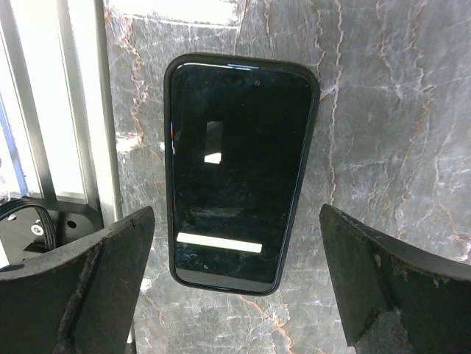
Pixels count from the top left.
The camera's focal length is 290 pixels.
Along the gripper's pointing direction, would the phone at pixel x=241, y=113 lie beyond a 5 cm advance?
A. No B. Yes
A
